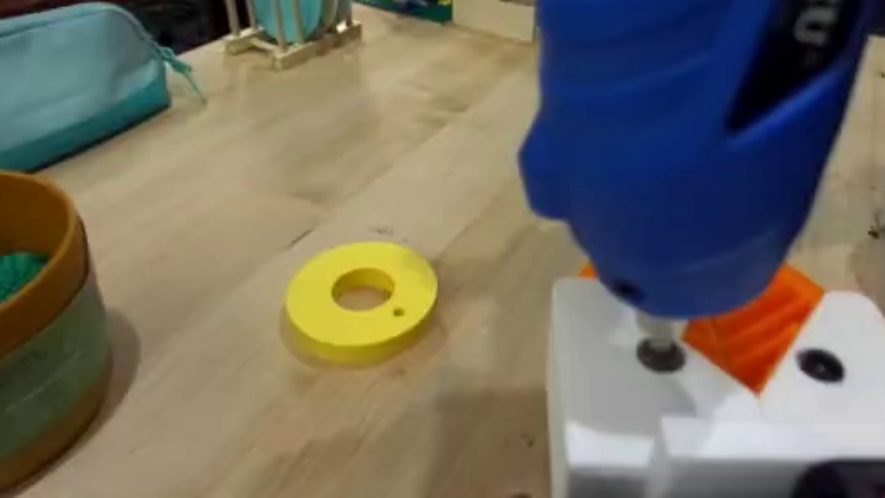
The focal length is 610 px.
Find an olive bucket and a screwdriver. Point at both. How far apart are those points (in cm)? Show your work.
Olive bucket: pixel (31, 320), depth ≈ 24.5 cm
Screwdriver: pixel (683, 95), depth ≈ 9.2 cm
Offset across the image ≈ 23.1 cm
Depth offset = 24.5 - 9.2 = 15.3 cm
Distance = sqrt(offset across the image^2 + depth offset^2) = sqrt(23.1^2 + 15.3^2) = 27.7 cm
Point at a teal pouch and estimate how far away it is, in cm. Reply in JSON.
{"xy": [78, 74], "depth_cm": 49.5}
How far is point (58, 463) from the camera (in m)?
0.288
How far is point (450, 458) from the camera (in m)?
0.302
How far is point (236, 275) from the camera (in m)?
0.396
